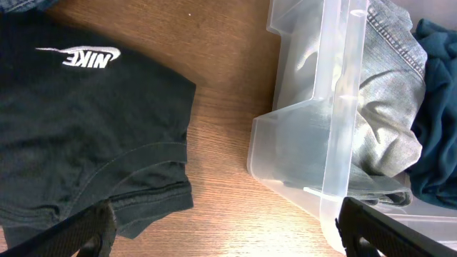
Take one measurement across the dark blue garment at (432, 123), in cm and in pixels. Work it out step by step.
True size ≈ 24.0 cm
Edge pixels: (432, 23), (432, 203)
Size in the image = 203 − 23 = 180 px
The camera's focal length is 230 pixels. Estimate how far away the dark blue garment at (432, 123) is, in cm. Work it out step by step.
Distance from the camera = focal length × true size / size in the image = 230 × 24.0 / 180 = 30.7 cm
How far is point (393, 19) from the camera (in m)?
0.258
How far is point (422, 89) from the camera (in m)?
0.277
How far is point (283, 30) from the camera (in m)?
0.273
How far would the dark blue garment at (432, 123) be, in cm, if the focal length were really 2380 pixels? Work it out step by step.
Distance from the camera = focal length × true size / size in the image = 2380 × 24.0 / 180 = 317.3 cm
